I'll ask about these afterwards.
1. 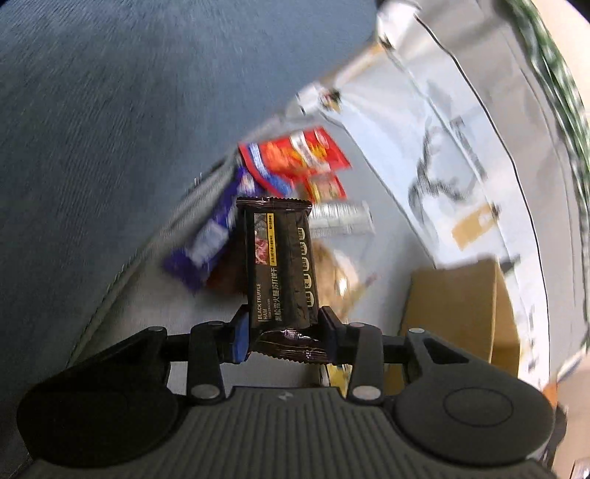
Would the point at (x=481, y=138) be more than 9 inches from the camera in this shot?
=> Yes
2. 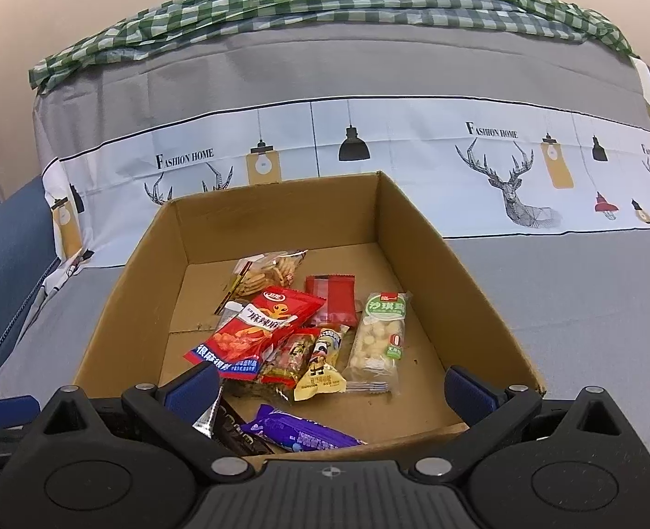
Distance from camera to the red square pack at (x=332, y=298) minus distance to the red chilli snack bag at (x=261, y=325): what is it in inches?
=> Roughly 2.7 inches
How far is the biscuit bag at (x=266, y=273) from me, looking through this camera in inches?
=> Roughly 14.0 inches
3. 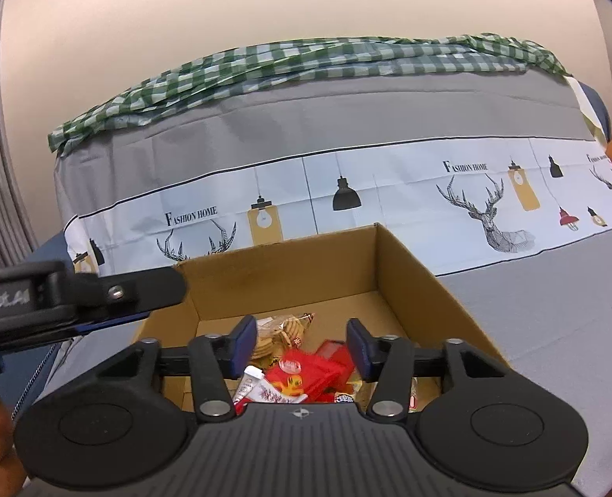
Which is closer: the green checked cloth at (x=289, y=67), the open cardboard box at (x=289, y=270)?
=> The open cardboard box
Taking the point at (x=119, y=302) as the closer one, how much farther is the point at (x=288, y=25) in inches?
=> Roughly 20.6 inches
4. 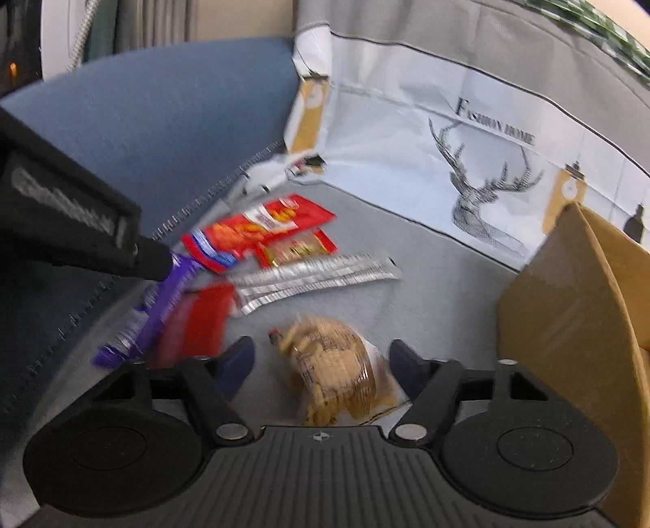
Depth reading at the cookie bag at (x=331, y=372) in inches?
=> Roughly 4.8 inches
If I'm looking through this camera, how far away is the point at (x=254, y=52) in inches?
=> Roughly 11.3 inches
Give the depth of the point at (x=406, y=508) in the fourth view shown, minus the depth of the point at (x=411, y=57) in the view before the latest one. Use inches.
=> -20.4 inches
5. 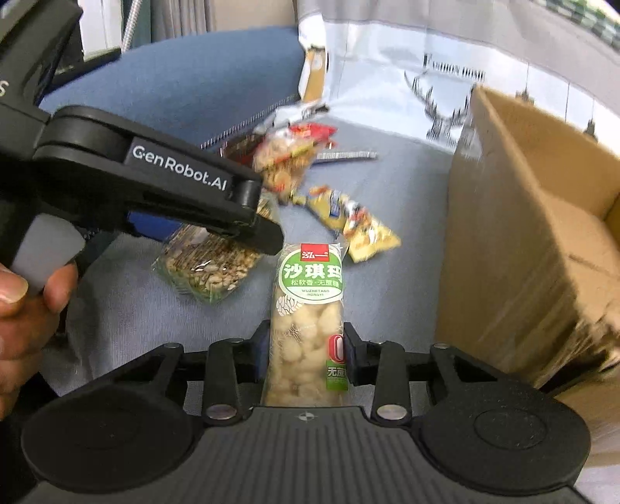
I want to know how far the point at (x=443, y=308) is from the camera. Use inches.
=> Roughly 7.3 inches
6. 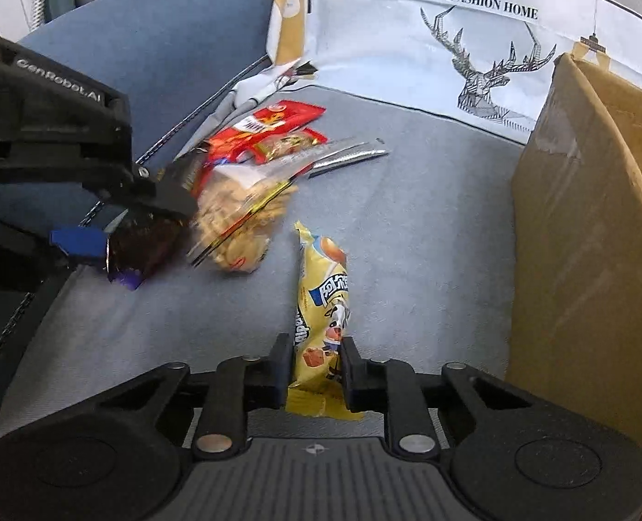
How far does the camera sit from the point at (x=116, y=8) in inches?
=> Roughly 7.2 inches
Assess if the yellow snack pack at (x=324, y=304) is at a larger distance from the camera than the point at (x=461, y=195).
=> No
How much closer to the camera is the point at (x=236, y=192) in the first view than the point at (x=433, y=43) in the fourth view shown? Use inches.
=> 4.3 inches
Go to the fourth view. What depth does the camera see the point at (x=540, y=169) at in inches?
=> Roughly 13.6 inches
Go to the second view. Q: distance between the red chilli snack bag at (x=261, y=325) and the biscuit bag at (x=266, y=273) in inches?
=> Roughly 2.9 inches
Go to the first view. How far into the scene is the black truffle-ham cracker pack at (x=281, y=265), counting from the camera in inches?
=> Roughly 5.7 inches
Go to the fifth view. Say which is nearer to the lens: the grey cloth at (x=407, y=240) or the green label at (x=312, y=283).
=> The green label
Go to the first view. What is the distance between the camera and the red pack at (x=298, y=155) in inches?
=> Roughly 11.2 inches
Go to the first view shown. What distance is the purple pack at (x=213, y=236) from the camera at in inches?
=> Roughly 7.5 inches
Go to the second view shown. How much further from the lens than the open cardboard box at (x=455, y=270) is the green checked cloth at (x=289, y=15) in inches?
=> Roughly 11.0 inches
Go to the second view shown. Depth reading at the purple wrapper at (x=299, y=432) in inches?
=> Roughly 8.9 inches
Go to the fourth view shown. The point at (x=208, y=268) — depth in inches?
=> Roughly 9.3 inches
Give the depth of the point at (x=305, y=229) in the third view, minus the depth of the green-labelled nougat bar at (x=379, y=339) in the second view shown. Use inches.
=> 11.3 inches
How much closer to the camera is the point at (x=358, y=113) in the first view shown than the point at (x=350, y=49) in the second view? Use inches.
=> 6.5 inches
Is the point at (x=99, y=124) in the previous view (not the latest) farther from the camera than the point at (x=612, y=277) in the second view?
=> No
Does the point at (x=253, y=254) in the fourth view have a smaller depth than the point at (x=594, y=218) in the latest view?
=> No
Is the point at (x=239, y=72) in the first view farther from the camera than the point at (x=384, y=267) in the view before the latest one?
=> No
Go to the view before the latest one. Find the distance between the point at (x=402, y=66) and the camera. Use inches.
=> Roughly 17.8 inches
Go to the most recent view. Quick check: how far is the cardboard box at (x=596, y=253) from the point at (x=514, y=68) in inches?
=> Roughly 14.8 inches
